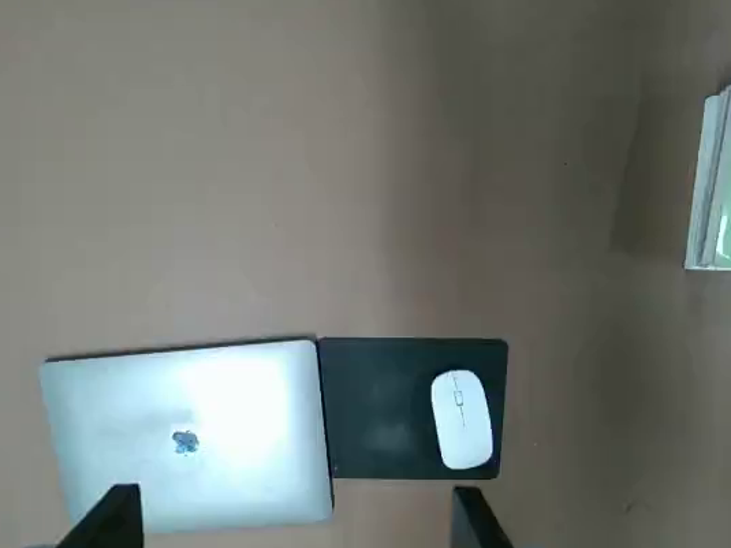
[request] Looking at the image, is the silver laptop situated on the gripper's left or right?
[reply] left
[request] For this image, determine the depth of the silver laptop. In cm, please.
[reply] ~58 centimetres
